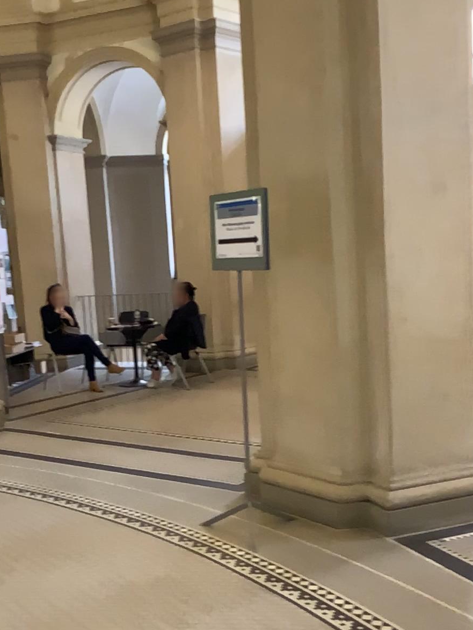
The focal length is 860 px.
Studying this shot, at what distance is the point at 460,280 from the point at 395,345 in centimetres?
54

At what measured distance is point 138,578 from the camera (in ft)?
12.9

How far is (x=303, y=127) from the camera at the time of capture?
4.54 metres

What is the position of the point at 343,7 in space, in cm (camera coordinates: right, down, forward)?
(54, -155, 445)

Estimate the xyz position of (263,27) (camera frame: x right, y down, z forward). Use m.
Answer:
(0.14, -1.55, 4.74)

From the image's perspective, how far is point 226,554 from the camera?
4.21m

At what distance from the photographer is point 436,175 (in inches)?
178

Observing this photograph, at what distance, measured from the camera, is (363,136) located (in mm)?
4431

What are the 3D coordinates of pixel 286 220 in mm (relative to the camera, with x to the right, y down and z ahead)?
(265, -496, 4559)

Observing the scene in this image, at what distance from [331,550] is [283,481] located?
64 cm

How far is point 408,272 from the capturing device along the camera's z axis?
14.6 feet

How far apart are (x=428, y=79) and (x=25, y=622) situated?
127 inches

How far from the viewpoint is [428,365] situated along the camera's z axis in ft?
15.0

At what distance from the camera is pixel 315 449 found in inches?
184

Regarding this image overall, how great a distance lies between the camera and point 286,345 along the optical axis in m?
4.63
